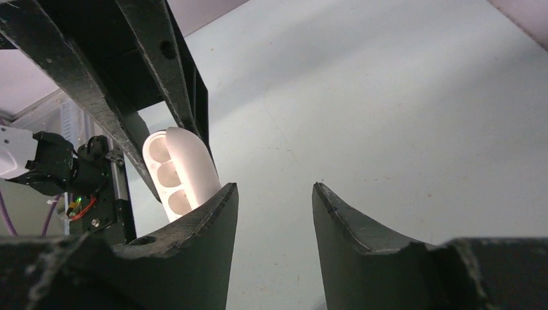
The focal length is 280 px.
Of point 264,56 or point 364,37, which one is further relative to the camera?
point 264,56

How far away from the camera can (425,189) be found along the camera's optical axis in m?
0.38

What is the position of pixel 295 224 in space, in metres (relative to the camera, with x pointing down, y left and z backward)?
(0.101, -0.029, -0.413)

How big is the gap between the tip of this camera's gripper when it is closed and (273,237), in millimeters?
286

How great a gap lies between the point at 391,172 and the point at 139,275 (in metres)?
0.40

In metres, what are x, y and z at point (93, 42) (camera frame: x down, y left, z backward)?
(-0.063, 0.100, -0.151)

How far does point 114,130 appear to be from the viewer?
0.15 m

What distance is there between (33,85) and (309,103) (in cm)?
68.2

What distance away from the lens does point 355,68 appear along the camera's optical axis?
1.557 feet

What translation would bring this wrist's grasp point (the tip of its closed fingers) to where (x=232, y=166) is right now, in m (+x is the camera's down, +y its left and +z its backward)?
(0.001, 0.075, -0.327)

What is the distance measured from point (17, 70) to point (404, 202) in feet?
2.77

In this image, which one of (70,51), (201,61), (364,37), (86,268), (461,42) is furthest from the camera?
(201,61)

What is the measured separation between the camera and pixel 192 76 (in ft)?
0.60

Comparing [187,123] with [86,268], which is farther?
[187,123]

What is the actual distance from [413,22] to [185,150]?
491 mm

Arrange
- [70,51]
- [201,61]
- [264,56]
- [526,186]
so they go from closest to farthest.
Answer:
1. [70,51]
2. [526,186]
3. [264,56]
4. [201,61]

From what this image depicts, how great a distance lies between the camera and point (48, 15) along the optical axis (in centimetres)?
12.3

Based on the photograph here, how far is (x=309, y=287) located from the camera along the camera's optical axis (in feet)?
1.24

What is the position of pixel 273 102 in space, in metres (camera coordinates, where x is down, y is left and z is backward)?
(-0.097, 0.006, -0.499)

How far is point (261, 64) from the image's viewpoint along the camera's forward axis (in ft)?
1.76

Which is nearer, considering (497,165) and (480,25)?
(497,165)

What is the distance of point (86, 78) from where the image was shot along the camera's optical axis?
0.14 metres

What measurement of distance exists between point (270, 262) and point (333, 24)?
1.431ft

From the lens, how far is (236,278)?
1.345 ft

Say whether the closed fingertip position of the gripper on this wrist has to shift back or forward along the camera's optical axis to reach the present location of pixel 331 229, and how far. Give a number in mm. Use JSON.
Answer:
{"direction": "back", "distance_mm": 50}

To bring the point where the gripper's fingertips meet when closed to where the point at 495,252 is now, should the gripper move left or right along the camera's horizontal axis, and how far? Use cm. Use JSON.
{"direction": "right", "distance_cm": 2.7}

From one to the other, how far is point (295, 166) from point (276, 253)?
0.14m
